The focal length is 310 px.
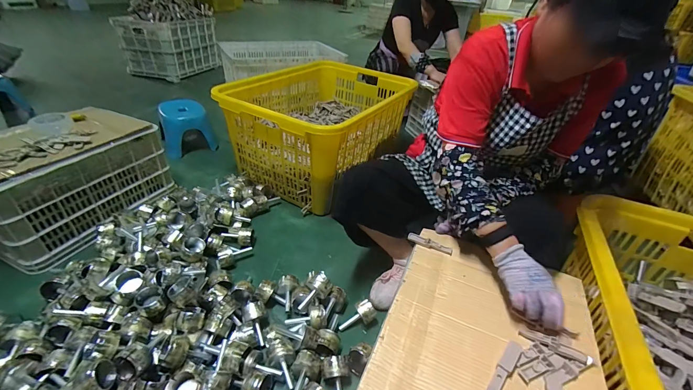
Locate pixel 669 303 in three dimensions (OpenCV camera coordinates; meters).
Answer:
(0.647, 0.217, 0.616)

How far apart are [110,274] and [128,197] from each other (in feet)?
1.247

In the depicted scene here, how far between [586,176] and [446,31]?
4.141 feet

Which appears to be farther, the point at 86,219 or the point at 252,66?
the point at 252,66

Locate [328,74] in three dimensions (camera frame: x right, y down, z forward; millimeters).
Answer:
(-106, -703, 1797)

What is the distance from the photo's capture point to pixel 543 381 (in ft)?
1.548

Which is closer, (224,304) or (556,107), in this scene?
(556,107)

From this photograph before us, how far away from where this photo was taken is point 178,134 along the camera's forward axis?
1.531 metres

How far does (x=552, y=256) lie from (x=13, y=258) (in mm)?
1757

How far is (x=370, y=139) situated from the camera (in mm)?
1310

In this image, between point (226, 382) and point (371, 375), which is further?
point (226, 382)

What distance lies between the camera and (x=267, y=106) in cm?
151.4

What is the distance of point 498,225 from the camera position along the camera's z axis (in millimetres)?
618

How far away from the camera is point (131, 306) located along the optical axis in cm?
78.2

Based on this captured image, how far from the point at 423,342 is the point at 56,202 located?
108.9 cm

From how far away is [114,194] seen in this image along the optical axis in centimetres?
107.6

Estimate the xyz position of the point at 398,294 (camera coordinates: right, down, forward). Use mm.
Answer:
(100, 193, 594)

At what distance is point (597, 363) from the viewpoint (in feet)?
1.679

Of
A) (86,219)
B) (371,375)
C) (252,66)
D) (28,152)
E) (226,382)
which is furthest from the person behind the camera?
(252,66)

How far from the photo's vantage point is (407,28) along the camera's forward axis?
5.397 feet

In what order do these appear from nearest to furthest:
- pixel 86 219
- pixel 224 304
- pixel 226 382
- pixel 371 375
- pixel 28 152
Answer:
1. pixel 371 375
2. pixel 226 382
3. pixel 224 304
4. pixel 28 152
5. pixel 86 219

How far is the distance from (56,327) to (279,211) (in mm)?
707

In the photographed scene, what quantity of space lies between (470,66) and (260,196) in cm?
86.7
